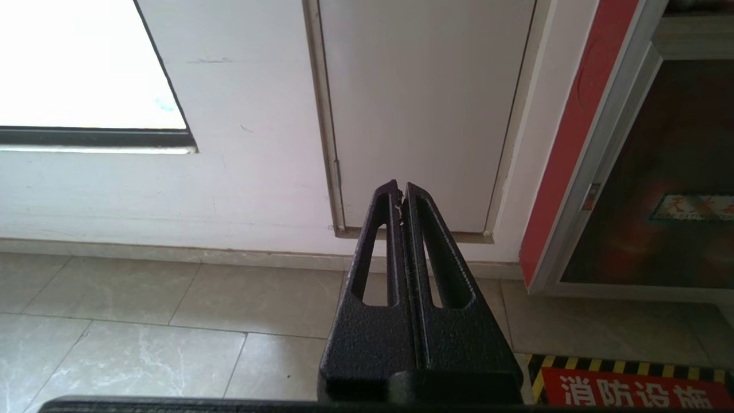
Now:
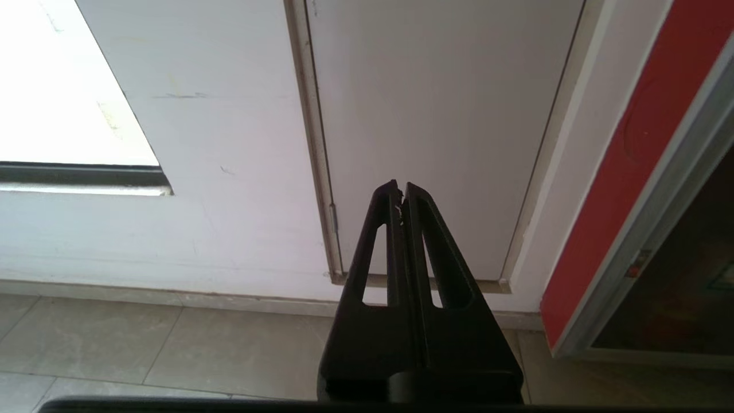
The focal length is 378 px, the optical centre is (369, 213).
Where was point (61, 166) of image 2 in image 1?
[99, 130]
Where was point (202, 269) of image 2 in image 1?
[220, 225]
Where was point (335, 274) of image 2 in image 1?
[338, 229]
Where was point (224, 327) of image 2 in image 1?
[239, 279]
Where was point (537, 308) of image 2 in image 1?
[516, 258]
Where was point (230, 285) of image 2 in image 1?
[244, 242]
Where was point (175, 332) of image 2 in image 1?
[195, 284]
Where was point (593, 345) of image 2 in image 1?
[561, 280]
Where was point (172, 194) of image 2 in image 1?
[197, 152]
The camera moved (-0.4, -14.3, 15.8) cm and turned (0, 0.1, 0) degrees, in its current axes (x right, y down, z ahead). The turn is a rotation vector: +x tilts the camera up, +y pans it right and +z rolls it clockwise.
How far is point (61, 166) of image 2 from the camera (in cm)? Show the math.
Same point in image 1: (99, 130)
Lens distortion: small
Without the rotation = (99, 130) rotated by (0, -0.1, 0) degrees = (98, 130)
Parallax in x = 98 - 61 = 37 px
Pixels from centre = 98 - 369 = -271 px
Depth = (focal length * move right - pixels from centre * move ahead) / parallax = (378 * (-0.4) - (-271) * 15.8) / 37 = (-151.2 - (-4281.8)) / 37 = 4130.6 / 37 = 111.6 cm
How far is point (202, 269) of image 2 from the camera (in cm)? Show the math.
Same point in image 1: (220, 225)
Lens distortion: small
Without the rotation = (220, 225) rotated by (0, -0.1, 0) degrees = (219, 225)
Parallax in y = 225 - 269 = -44 px
Pixels from centre = 225 - 213 = 12 px
Depth = (focal length * move down - pixels from centre * move ahead) / parallax = (378 * (-14.3) - 12 * 15.8) / (-44) = (-5405.4 - 189.6) / (-44) = -5595 / (-44) = 127.2 cm
